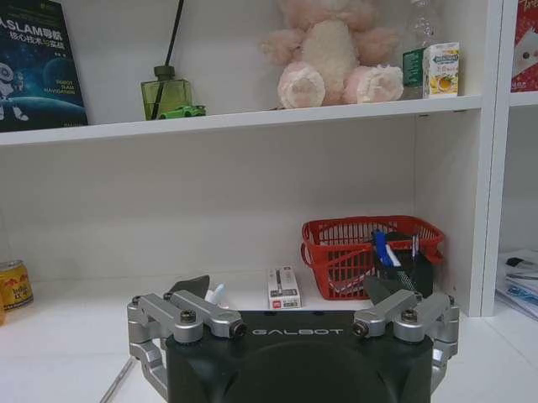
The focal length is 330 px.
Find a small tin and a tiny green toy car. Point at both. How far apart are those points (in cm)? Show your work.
Small tin: at (13, 284), depth ≈ 66.2 cm
Tiny green toy car: at (180, 111), depth ≈ 53.3 cm
Offset across the image ≈ 48.5 cm
Depth offset = 66.2 − 53.3 = 12.9 cm
Straight-line distance = √(offset across the image² + depth offset²) = √(48.5² + 12.9²) = 50.2 cm
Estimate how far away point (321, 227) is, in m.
0.74
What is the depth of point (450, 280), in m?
0.59
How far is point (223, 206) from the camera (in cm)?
75.0
